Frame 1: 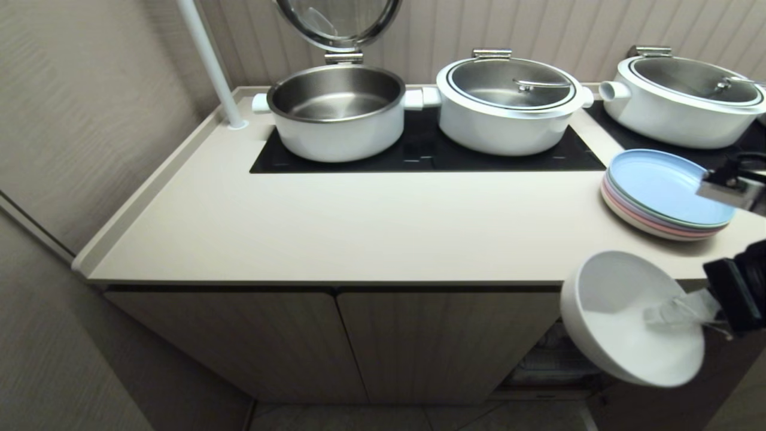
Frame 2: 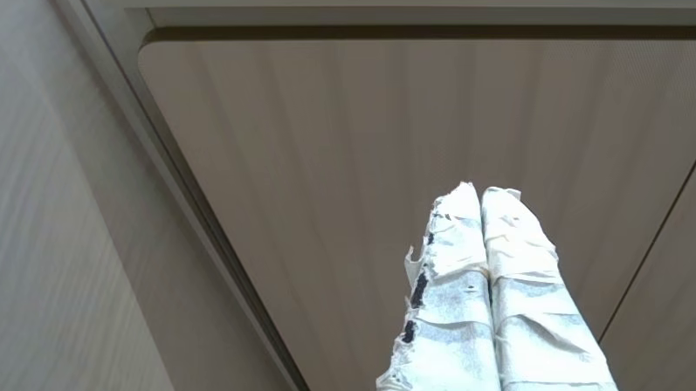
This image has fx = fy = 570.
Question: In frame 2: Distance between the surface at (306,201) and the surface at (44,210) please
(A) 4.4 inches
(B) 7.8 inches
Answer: B

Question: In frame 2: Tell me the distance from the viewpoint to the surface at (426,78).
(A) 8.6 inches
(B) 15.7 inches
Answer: B

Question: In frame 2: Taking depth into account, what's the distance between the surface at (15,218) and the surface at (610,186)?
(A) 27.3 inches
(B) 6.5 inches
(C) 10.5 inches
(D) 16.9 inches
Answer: D

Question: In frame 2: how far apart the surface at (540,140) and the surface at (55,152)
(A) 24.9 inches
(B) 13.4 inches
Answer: B

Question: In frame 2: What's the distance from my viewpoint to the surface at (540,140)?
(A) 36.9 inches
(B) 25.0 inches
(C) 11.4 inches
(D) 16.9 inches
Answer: D

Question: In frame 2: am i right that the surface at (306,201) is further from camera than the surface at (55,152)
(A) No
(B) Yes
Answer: B

